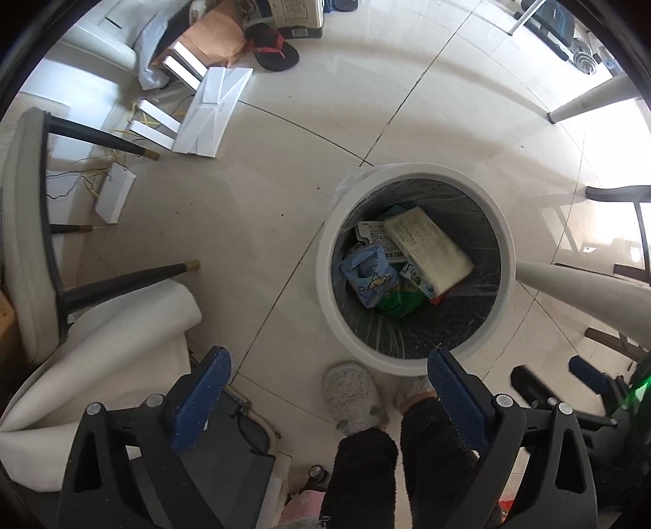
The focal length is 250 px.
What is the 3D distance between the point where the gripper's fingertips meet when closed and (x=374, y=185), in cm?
17.3

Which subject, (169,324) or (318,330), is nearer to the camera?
(169,324)

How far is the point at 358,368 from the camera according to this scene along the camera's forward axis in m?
0.524

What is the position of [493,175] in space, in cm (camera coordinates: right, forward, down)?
(40.1, 46.8, -24.5)

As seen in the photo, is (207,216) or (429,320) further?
(207,216)

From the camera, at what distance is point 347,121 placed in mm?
468

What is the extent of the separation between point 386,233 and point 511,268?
0.631 ft

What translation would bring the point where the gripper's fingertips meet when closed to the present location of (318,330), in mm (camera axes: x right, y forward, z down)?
(-22, 411, 85)

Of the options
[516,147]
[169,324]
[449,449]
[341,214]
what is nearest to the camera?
[341,214]

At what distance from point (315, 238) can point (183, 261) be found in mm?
331

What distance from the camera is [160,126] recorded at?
15.44 inches

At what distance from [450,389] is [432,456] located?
0.376 m

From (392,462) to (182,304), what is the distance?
20.78 inches

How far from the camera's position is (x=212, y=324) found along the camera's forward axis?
21.73 inches

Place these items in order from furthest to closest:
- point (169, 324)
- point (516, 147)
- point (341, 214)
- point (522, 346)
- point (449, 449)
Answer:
1. point (522, 346)
2. point (516, 147)
3. point (169, 324)
4. point (449, 449)
5. point (341, 214)

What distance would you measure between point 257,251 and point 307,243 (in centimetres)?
11.0

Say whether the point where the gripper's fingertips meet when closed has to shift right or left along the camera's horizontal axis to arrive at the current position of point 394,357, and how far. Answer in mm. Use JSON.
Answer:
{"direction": "right", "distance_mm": 80}

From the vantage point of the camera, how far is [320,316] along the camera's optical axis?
53.7cm

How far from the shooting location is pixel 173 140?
0.451 meters

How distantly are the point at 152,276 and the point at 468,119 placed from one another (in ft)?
2.531

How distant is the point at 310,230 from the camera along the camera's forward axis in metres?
0.509

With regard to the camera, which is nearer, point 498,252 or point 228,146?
point 498,252

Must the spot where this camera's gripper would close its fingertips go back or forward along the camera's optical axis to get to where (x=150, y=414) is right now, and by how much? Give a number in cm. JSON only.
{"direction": "back", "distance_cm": 7.7}

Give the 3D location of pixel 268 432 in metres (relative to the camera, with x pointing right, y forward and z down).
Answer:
(-0.160, 0.559, 0.419)

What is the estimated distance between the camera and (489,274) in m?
0.282

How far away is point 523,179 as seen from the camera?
18.23 inches

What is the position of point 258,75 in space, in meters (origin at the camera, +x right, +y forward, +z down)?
(-0.174, 0.451, -0.502)
